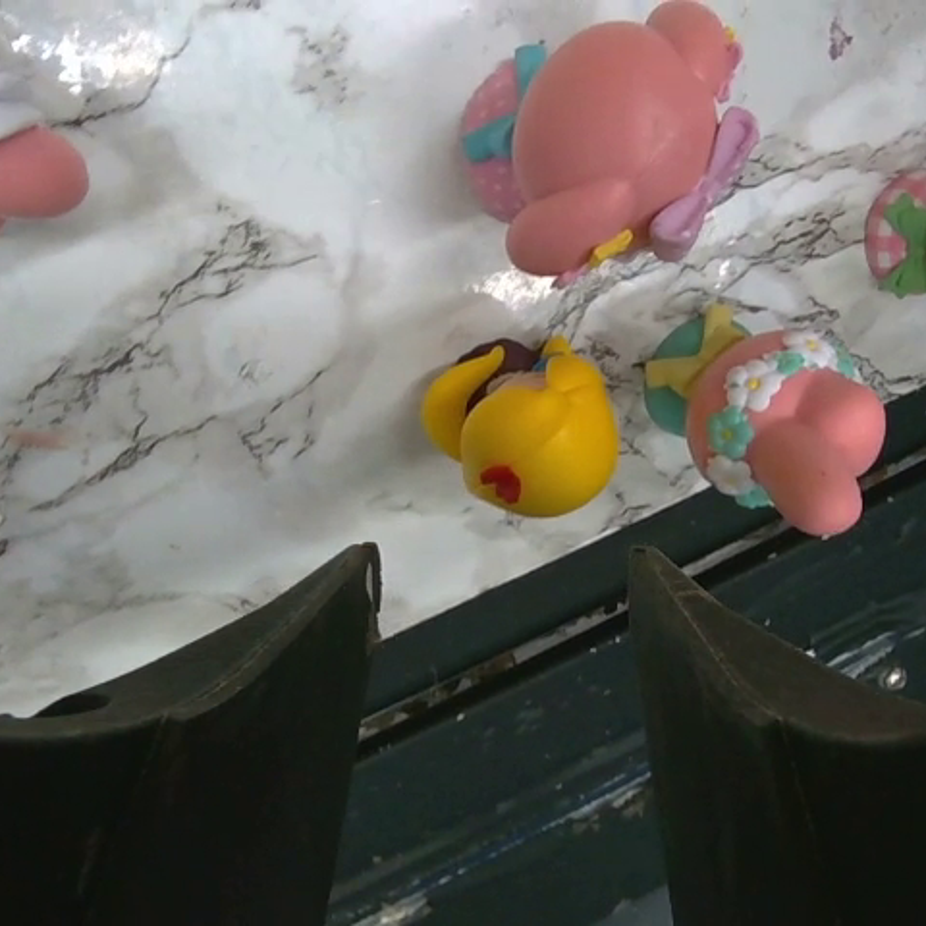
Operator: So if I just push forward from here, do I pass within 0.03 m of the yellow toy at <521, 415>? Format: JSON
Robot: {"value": true}
